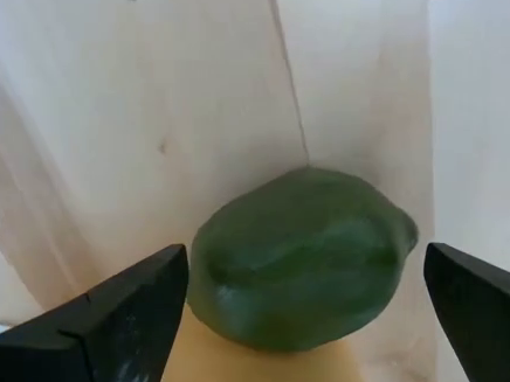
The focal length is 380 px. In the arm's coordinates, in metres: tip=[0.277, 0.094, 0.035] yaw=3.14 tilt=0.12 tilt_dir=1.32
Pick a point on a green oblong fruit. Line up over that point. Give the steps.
Green oblong fruit: pixel (295, 259)
Where the gripper would land: (308, 261)
Gap right in the picture ≈ -0.004 m
Gap up in the picture ≈ 0.001 m
Picture right, in the arm's axes = (cos(yaw), sin(yaw)) = (cos(3.14), sin(3.14)) = (-1.000, 0.002)
Picture up, in the arm's axes = (-sin(yaw), cos(yaw)) = (-0.002, -1.000)
Move = gap right · picture right + gap up · picture up = -0.004 · (-1.000, 0.002) + 0.001 · (-0.002, -1.000) = (0.004, -0.001) m
New position = tip + move = (0.277, 0.094) + (0.004, -0.001) = (0.281, 0.093) m
Length of the move = √(0.004² + (-0.001)²) = 0.004 m
Lined up to begin with (within 0.02 m)? 0.004 < 0.02, so yes
